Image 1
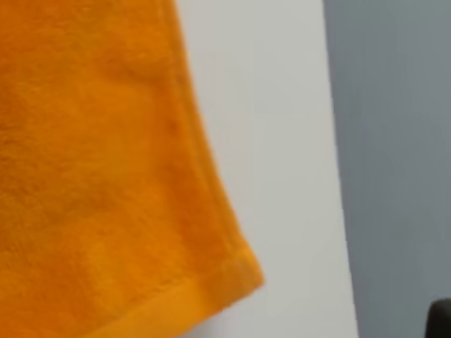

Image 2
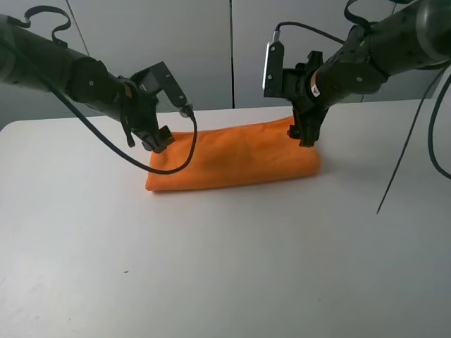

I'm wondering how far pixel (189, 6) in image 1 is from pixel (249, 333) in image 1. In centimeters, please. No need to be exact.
About 15 cm apart.
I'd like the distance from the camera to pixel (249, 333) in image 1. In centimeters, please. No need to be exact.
It's about 28 cm away.
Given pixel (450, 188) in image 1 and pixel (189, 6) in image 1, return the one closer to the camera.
Pixel (189, 6) in image 1 is the nearer one.
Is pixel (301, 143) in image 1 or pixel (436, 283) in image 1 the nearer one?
Pixel (301, 143) in image 1.
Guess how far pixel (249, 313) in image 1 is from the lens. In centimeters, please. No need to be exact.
Looks like 28 cm.
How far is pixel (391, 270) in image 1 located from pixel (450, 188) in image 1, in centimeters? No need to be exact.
About 7 cm.
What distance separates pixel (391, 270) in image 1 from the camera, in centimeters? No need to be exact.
It's 39 cm away.
